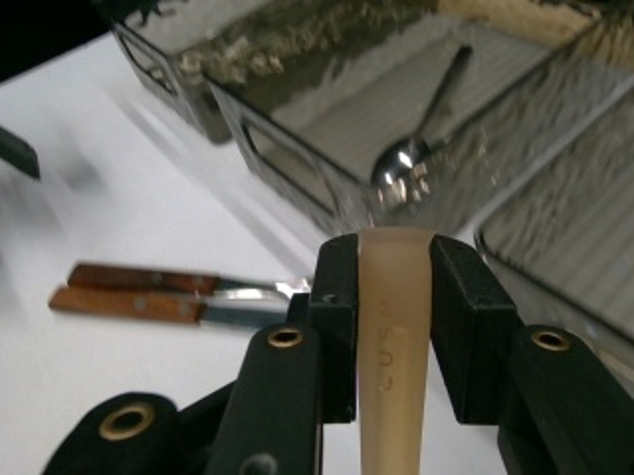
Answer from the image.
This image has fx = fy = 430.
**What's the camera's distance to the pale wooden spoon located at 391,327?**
roughly 8.2 cm

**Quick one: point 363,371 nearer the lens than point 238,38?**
yes

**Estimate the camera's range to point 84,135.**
roughly 38.8 cm

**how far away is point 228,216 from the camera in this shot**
roughly 28.6 cm

